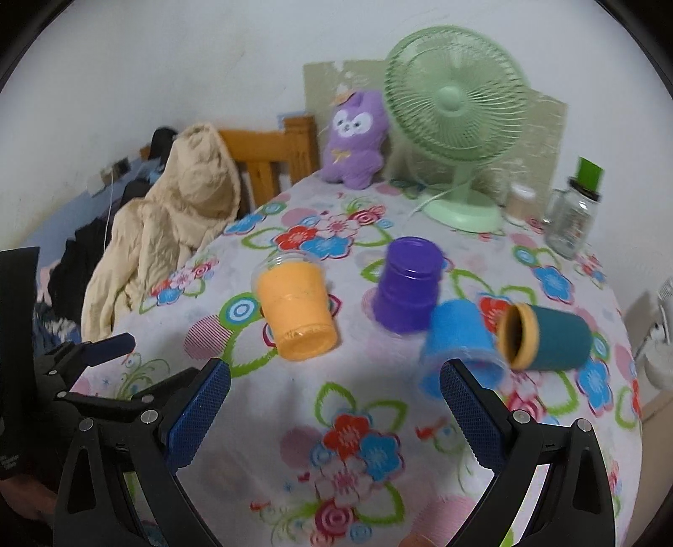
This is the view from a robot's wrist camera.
**Locate a blue cup with one point. If it isn't there, say 'n/a'.**
(458, 343)

**Camera distance of the purple plush toy? Use cm. Digits only. If it isn't there, say 'n/a'.**
44.9

**flowered tablecloth visible?**
Yep

**Could you tell me how far apart the spot at (261, 181) and the spot at (210, 334) really are? Use cm. Digits only.**
58.4

**Find the green desk fan. Give the pixel, then the depth in cm. If it isn't there, say 'n/a'.**
(456, 105), 23.8 centimetres

